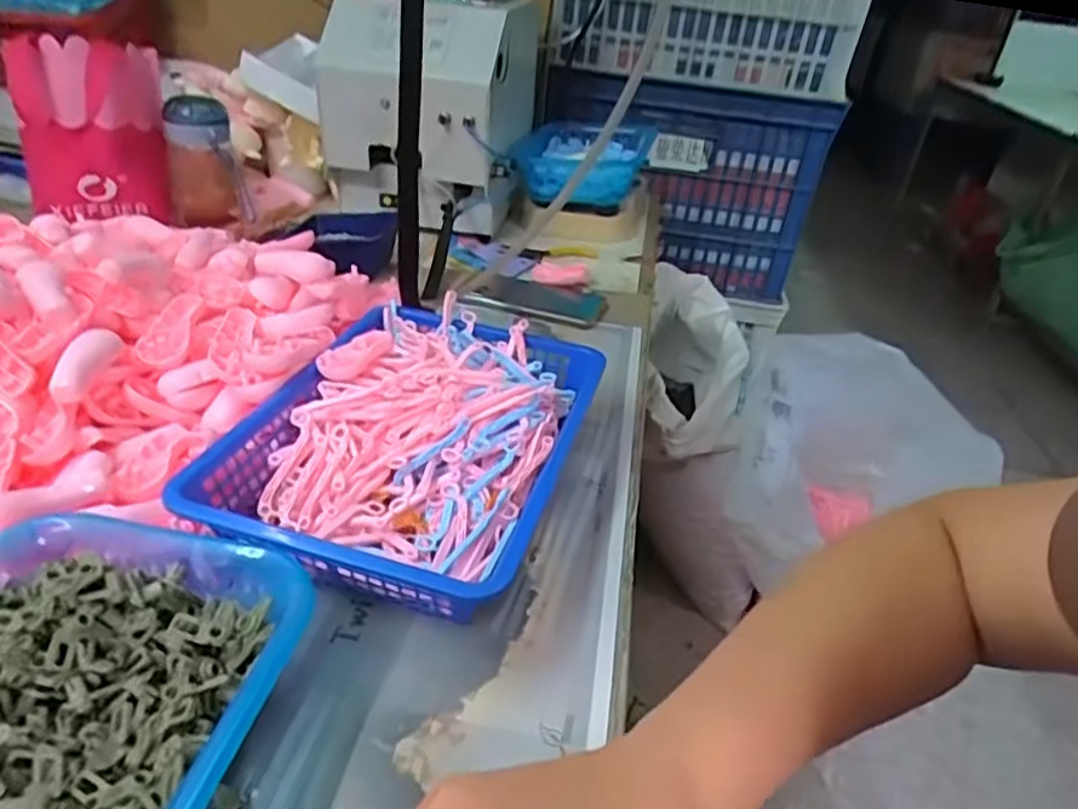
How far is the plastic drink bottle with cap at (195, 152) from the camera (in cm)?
83.1
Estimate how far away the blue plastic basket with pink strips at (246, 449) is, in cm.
51.9
